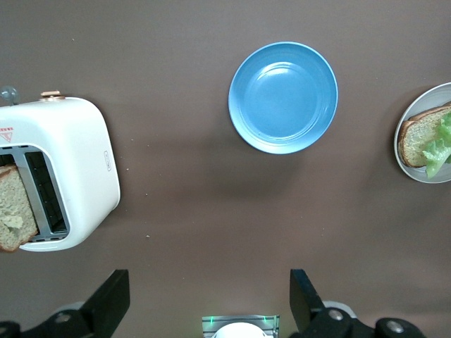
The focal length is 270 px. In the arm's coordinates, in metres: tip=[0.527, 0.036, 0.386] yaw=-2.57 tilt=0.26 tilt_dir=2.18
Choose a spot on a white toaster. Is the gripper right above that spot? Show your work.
White toaster: pixel (70, 170)
Where the gripper would land: (219, 134)
Gap right in the picture ~ -0.213 m
Gap up in the picture ~ -0.012 m
Picture right, in the arm's axes = (cos(yaw), sin(yaw)) = (cos(-2.57), sin(-2.57)) = (-0.841, -0.541)
Picture up, in the arm's axes = (-sin(yaw), cos(yaw)) = (0.541, -0.841)
Move = gap right * picture right + gap up * picture up = -0.213 * (-0.841, -0.541) + (-0.012) * (0.541, -0.841) = (0.173, 0.125) m
Target = tip + move = (0.527, 0.036) + (0.173, 0.125) = (0.700, 0.161) m
Length of the move = sqrt(0.173**2 + 0.125**2) = 0.213 m
Lined up (within 0.02 m)? 0.213 >= 0.02, so no
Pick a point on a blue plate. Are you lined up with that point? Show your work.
Blue plate: pixel (284, 97)
Where the gripper would land: (219, 134)
Gap right in the picture ~ 0.123 m
Gap up in the picture ~ 0.068 m
Picture right, in the arm's axes = (cos(yaw), sin(yaw)) = (cos(-2.57), sin(-2.57)) = (-0.841, -0.541)
Picture up, in the arm's axes = (-sin(yaw), cos(yaw)) = (0.541, -0.841)
Move = gap right * picture right + gap up * picture up = 0.123 * (-0.841, -0.541) + 0.068 * (0.541, -0.841) = (-0.067, -0.124) m
Target = tip + move = (0.527, 0.036) + (-0.067, -0.124) = (0.460, -0.088) m
Length of the move = sqrt((-0.067)**2 + (-0.124)**2) = 0.141 m
Lined up (within 0.02 m)? 0.141 >= 0.02, so no
